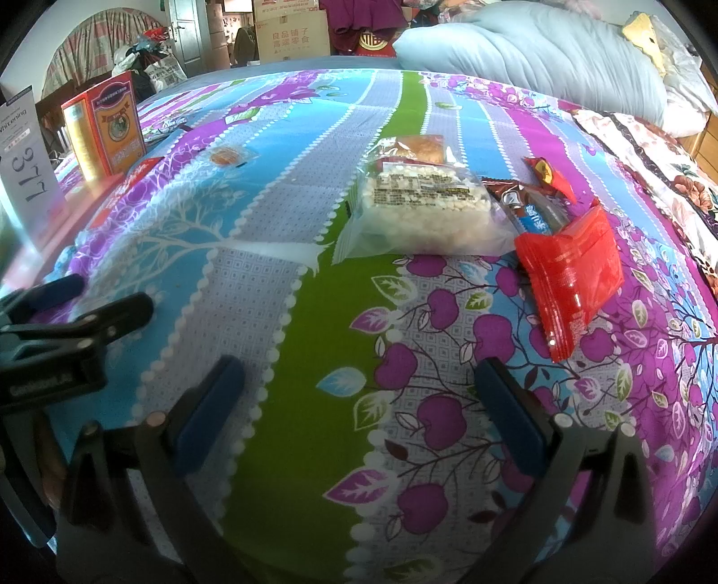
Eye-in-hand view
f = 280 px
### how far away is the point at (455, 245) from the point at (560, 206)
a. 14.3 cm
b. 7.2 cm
a

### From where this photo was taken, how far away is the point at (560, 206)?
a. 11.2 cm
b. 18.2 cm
b

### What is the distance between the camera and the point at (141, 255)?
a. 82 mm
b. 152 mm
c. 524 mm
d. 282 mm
b

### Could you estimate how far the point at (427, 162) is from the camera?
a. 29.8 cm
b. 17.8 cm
b

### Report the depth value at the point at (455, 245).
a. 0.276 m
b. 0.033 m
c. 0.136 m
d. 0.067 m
c

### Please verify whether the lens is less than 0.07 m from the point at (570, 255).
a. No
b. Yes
a

